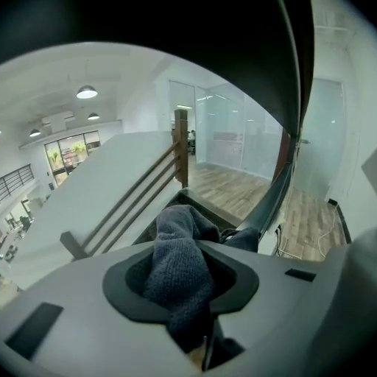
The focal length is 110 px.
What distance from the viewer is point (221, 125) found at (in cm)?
296.6

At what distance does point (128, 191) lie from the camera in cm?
141.4

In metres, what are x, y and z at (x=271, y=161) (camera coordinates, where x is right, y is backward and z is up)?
(1.991, -2.328, 0.634)

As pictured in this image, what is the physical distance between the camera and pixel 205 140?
11.614ft

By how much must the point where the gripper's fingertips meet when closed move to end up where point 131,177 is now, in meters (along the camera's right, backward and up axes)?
(-0.778, -1.291, 0.200)

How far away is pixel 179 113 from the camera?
1415mm

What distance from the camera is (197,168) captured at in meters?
3.137

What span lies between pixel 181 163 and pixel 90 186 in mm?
1352

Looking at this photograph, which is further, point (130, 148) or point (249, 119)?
point (249, 119)

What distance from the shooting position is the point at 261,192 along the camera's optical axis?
73.96 inches

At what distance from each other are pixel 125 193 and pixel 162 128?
1888 mm

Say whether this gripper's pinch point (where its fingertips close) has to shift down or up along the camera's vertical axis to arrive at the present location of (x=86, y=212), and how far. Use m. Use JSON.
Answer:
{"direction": "down", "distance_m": 0.277}

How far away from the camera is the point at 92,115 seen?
343.8cm

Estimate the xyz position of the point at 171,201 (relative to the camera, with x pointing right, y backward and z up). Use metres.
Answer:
(-0.282, -1.874, -0.222)

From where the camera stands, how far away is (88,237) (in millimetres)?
1192

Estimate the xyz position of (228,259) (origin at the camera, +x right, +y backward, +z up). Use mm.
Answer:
(30, -73, -52)

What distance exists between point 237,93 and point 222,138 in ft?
4.365

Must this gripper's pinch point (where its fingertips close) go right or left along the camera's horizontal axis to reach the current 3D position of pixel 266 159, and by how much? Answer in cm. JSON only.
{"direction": "right", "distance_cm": 190.1}

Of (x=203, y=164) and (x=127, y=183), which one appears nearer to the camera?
(x=127, y=183)

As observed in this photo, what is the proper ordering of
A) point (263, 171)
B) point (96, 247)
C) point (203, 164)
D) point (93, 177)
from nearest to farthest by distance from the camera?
point (93, 177) < point (96, 247) < point (263, 171) < point (203, 164)

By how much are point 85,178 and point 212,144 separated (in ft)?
11.118

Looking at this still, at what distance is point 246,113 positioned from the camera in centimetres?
234.4

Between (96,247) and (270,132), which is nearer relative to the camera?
(96,247)

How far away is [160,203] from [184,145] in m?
1.014

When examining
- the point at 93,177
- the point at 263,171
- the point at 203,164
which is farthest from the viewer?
the point at 203,164

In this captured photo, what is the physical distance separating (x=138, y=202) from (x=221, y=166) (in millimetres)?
2648

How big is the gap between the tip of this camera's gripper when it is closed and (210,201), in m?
1.569
